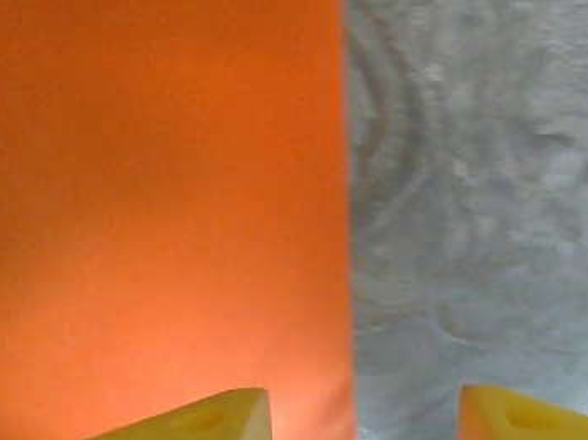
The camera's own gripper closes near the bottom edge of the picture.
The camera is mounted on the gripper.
The axial distance from the jaws to the orange sheet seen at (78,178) is 2.3 cm.
In the gripper frame, the vertical correction needed to align with the orange sheet is 2.7 cm up.
From the hand's current position, the orange sheet is to the left.
